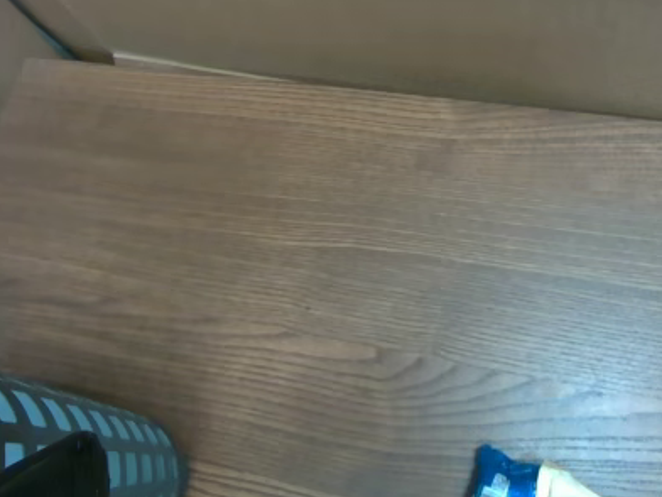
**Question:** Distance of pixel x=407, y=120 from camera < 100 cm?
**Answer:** Yes.

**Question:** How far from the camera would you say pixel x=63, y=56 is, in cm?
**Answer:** Approximately 72.2 cm.

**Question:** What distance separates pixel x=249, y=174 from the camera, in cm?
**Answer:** Approximately 56.3 cm.

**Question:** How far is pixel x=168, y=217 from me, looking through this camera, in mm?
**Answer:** Approximately 567 mm.

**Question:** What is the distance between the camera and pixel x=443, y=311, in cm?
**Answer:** Approximately 47.1 cm.

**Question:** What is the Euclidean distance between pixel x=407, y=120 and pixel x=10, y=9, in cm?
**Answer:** Approximately 46.6 cm.

